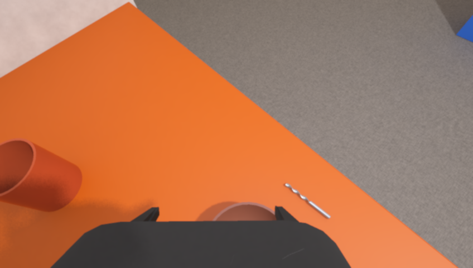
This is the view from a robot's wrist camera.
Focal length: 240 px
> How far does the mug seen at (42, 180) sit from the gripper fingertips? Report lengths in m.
Around 0.281 m.
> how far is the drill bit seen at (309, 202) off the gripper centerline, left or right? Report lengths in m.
Right by 0.108 m.
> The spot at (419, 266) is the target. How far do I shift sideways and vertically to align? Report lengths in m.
Right by 0.221 m and down by 0.132 m.
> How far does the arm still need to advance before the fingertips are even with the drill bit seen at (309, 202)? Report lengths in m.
Around 0.161 m.
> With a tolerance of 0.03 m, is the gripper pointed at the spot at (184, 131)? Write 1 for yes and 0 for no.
0
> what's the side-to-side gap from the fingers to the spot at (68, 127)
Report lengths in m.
Left by 0.274 m.
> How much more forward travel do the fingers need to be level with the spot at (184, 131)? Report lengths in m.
Around 0.255 m.
